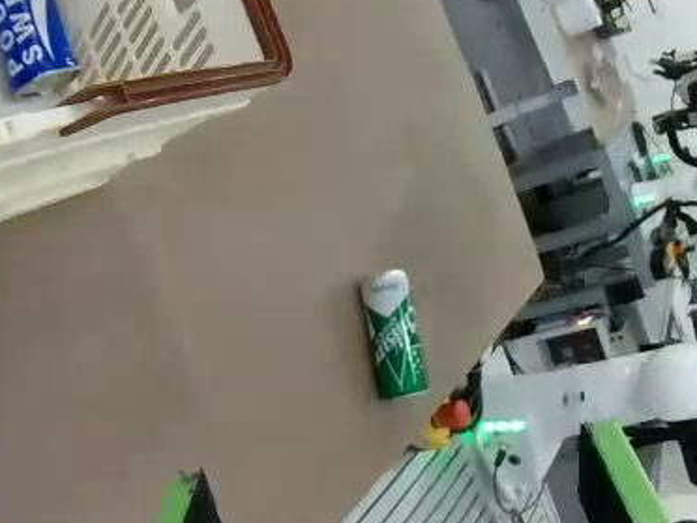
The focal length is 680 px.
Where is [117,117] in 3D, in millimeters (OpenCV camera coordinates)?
(-108, -66, 299)

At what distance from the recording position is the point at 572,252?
290.5 centimetres

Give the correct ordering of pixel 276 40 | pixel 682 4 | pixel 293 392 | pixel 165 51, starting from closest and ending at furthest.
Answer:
pixel 276 40 < pixel 165 51 < pixel 293 392 < pixel 682 4

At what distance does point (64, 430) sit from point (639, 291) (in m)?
2.650

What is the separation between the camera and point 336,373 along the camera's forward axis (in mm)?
670

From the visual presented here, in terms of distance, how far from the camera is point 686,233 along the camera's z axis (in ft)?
9.667

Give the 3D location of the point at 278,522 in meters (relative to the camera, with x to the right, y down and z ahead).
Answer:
(-0.062, 0.224, 0.556)

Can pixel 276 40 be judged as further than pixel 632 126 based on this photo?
No

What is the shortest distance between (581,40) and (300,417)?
8.331 ft

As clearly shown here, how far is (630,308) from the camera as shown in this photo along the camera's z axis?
2.894 metres

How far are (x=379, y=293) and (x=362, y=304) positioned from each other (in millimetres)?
39

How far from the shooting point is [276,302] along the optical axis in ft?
2.060

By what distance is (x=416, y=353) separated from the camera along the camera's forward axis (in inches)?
27.82

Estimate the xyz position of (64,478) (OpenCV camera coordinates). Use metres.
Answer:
(-0.192, 0.146, 0.416)

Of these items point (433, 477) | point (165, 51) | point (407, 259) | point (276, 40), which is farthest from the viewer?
point (433, 477)

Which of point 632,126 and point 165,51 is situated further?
point 632,126

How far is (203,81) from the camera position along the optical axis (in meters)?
0.325

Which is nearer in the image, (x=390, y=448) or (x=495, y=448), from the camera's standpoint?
(x=390, y=448)

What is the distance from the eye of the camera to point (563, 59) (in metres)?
4.470

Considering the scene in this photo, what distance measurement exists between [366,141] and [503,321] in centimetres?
36.5

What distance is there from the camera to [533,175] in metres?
2.879

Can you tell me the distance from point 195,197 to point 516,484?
78.7 cm

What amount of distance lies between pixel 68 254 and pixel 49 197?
4.9 cm
